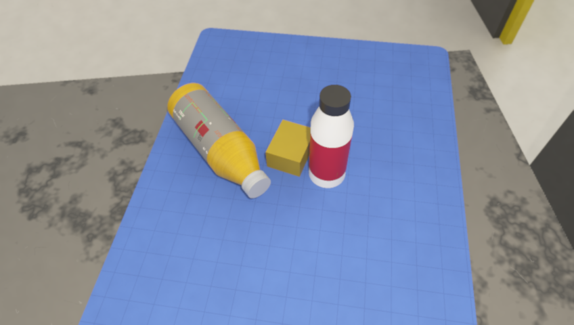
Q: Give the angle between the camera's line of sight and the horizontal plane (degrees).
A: 55
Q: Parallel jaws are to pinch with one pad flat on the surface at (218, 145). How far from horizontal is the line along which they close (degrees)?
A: 62
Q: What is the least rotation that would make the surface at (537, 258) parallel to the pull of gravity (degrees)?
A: 90
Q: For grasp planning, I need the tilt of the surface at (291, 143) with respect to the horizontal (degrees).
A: 0
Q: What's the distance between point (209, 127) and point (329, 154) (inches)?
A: 6
